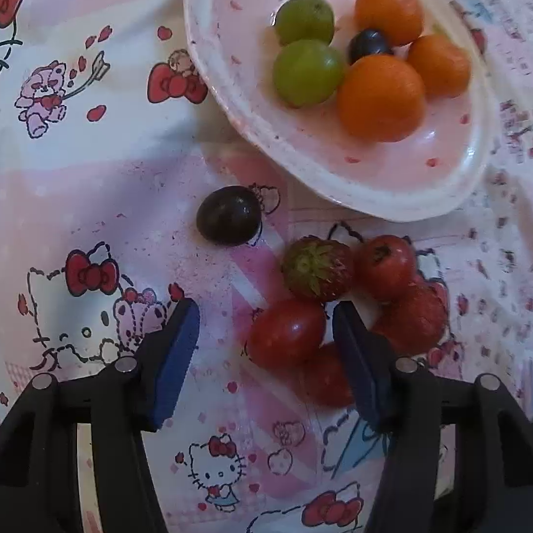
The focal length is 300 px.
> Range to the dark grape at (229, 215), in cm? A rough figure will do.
11 cm
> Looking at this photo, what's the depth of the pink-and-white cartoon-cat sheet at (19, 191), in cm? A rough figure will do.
9 cm
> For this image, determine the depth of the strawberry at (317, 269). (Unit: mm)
116 mm
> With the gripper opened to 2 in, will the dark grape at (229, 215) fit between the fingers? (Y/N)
Y
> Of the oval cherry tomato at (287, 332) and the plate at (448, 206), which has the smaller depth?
the oval cherry tomato
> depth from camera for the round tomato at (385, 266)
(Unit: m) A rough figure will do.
0.12 m
